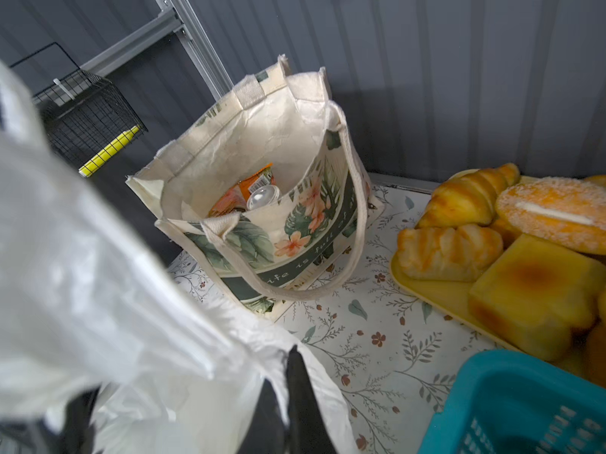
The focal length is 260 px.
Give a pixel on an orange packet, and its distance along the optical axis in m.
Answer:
(241, 192), 0.413 m

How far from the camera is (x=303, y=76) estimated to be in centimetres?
29.5

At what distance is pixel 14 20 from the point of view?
38.6cm

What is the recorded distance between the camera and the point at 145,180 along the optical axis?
279 mm

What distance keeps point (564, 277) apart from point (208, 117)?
43.7 cm

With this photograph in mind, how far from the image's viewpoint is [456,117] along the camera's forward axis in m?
0.369

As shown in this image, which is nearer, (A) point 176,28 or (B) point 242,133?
(B) point 242,133

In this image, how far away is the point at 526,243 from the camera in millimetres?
275

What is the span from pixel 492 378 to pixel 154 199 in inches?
13.68

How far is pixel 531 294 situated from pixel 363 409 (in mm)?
197

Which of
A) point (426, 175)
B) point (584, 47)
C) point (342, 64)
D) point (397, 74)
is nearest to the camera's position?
point (584, 47)

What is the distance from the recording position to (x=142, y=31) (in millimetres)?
494

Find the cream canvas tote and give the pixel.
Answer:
[264, 197]

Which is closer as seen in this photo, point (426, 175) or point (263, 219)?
point (263, 219)

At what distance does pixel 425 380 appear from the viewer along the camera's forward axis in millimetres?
282

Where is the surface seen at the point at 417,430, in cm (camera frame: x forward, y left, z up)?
(26.1, -11.2, -18.7)

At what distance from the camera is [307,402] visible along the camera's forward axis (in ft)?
0.227

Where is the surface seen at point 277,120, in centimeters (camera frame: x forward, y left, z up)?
(40.7, 4.3, 16.1)

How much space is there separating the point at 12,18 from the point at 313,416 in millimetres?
687
